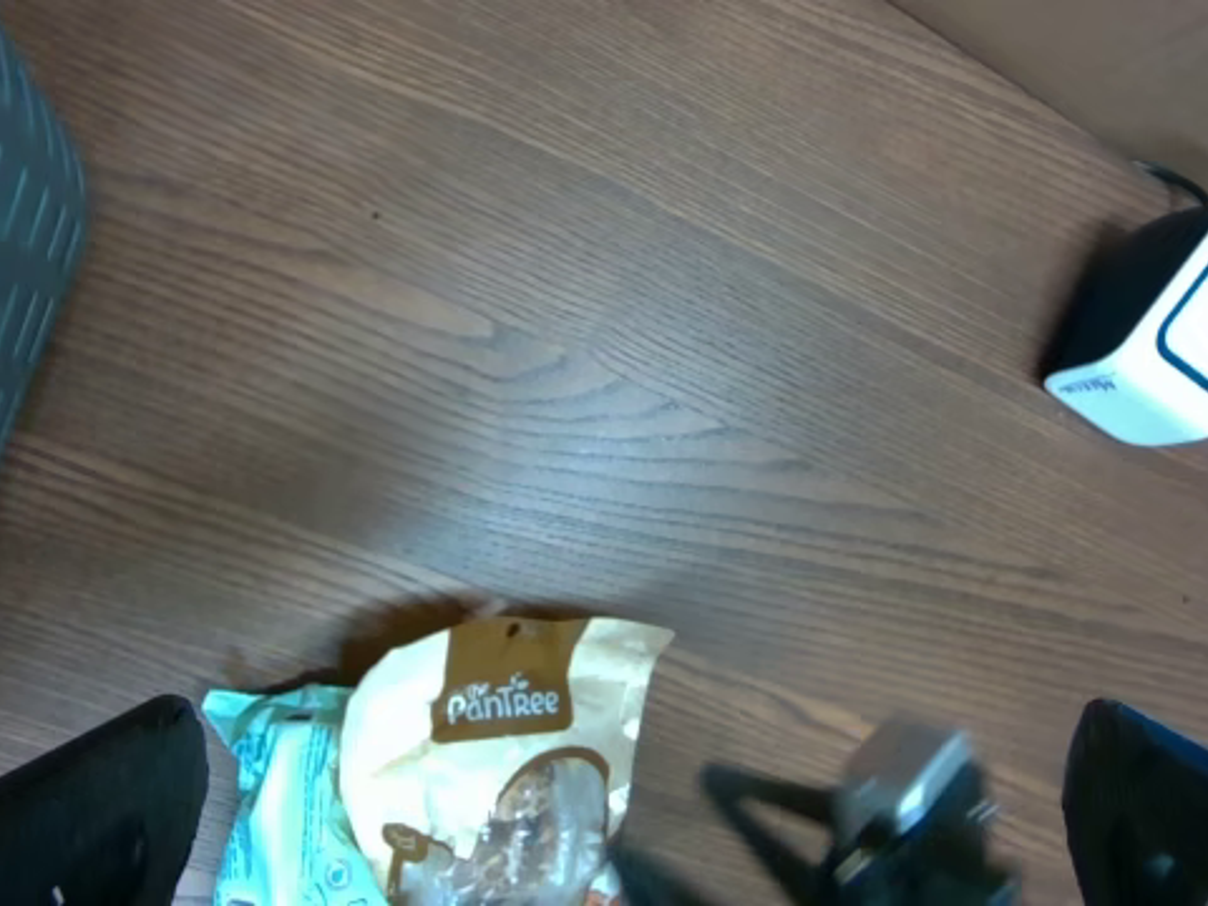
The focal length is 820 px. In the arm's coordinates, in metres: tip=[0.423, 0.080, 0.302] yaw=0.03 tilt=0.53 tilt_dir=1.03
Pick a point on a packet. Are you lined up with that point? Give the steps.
Packet: pixel (494, 713)
Spot straight below the gripper: (425, 513)
Offset right in the picture ≈ 0.029 m
Offset up in the picture ≈ -0.091 m
Picture right, in the arm's axes = (cos(yaw), sin(yaw)) = (cos(0.03), sin(0.03)) = (1.000, 0.030)
Picture up, in the arm's axes = (-sin(yaw), cos(yaw)) = (-0.030, 1.000)
Move = offset right × picture right + offset up × picture up = 0.029 × (1.000, 0.030) + (-0.091) × (-0.030, 1.000) = (0.032, -0.090) m
Goal = tip + move = (0.423, 0.080) + (0.032, -0.090) = (0.455, -0.010) m
Distance to move = √(0.032² + (-0.090)²) = 0.096 m
Lined up (within 0.02 m)? 0.096 ≥ 0.02, so no
